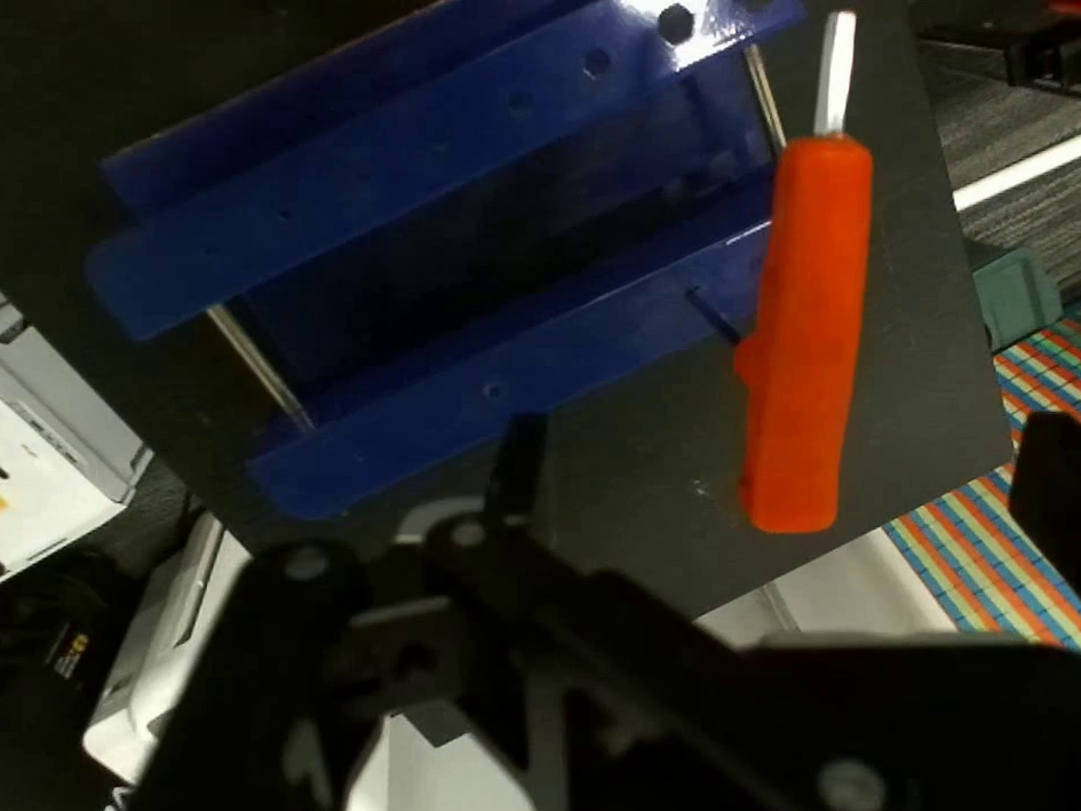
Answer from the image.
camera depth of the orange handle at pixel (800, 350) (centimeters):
15.6
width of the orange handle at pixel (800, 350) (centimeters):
1.9
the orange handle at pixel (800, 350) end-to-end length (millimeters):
76
